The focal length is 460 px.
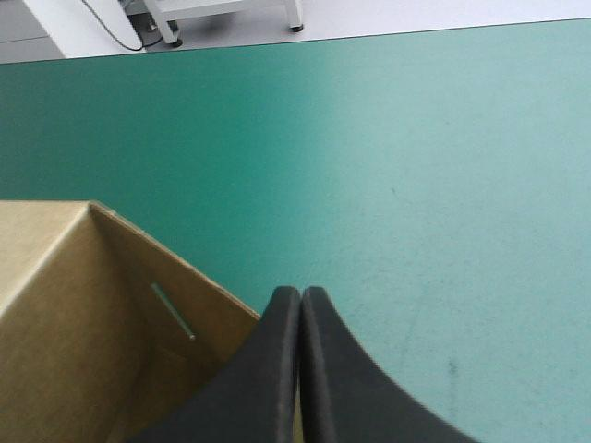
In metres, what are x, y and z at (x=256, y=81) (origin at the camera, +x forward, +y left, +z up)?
(0.508, 0.042, 0.132)

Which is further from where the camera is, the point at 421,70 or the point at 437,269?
the point at 421,70

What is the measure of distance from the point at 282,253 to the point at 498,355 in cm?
16.7

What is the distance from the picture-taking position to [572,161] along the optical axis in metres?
0.366

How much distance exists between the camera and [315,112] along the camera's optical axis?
0.458m

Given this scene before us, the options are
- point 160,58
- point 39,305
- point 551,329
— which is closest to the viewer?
point 39,305

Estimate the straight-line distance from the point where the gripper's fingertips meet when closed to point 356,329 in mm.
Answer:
207

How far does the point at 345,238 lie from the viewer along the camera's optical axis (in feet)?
1.188

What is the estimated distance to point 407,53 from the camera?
485 millimetres

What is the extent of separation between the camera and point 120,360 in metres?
0.276

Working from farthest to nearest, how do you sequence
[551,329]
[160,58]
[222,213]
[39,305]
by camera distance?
[160,58] > [222,213] > [551,329] > [39,305]

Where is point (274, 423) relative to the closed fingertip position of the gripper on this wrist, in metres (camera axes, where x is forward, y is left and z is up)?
(-0.059, 0.004, 0.001)

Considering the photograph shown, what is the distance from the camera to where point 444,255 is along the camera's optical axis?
0.337 meters

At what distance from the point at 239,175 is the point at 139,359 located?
0.184 m

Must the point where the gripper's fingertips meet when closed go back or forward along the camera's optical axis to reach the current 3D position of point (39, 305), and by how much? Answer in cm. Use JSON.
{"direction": "forward", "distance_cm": 6.7}

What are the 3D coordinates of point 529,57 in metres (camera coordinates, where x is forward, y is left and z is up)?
(0.447, -0.228, 0.138)

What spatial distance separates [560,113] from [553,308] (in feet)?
0.609

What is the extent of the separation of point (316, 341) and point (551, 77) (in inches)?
16.95

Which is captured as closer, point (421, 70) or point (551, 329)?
point (551, 329)

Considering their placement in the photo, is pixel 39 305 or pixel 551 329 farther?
pixel 551 329

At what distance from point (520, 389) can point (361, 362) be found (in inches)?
9.59

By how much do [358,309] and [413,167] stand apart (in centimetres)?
13.7

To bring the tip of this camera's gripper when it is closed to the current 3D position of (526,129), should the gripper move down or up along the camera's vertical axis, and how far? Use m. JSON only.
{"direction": "up", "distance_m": 0.092}

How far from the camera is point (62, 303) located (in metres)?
0.203

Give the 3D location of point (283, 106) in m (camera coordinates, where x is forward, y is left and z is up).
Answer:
(0.473, 0.012, 0.097)

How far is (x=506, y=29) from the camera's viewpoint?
0.480 meters

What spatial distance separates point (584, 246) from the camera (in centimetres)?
32.1
